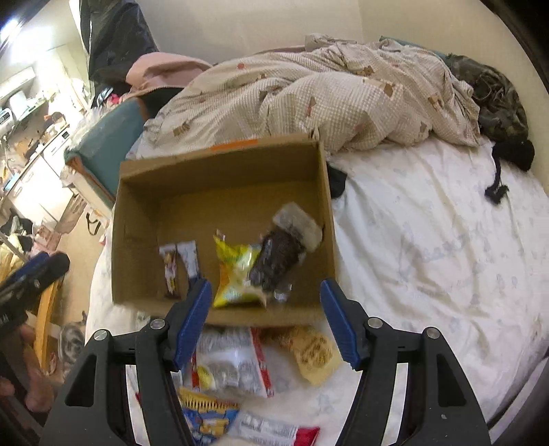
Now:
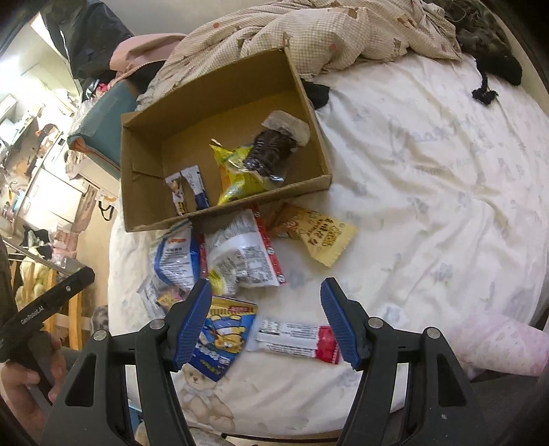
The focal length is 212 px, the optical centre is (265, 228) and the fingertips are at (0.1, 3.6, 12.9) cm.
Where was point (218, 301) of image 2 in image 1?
[205, 396]
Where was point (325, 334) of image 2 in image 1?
[303, 435]
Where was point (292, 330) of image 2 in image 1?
[272, 429]
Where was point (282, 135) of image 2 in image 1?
[292, 239]
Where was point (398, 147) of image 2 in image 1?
[405, 265]
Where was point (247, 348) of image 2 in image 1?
[229, 434]
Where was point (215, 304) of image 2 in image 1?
[202, 397]
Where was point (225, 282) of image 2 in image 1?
[214, 379]
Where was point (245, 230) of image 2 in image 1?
[240, 343]
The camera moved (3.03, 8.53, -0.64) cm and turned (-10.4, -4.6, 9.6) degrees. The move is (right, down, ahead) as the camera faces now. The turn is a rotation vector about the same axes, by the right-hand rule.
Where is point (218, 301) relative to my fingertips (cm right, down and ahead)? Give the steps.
Same point in image 1: (205, 396)
Lens distortion: too large to triangulate
Estimated depth ~ 23.1 cm
Right of the camera ~ -5.5 cm
Down from the camera ~ 8.5 cm
From the fingertips = (right, down, depth) - fingertips = (-5.5, 8.5, 23.1) - (0.1, 3.6, 12.9) = (-5.6, 4.9, 10.2) cm
Between the fingers? no
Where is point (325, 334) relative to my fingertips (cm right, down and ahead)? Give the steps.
Same point in image 1: (303, 435)
Lens distortion: too large to triangulate
Estimated depth ~ 18.6 cm
Right of the camera ~ 6.0 cm
Down from the camera ~ 10.6 cm
From the fingertips = (right, down, depth) - fingertips = (6.0, 10.6, 18.6) - (0.1, 3.6, 12.9) = (5.9, 7.0, 5.7) cm
Between the fingers? no
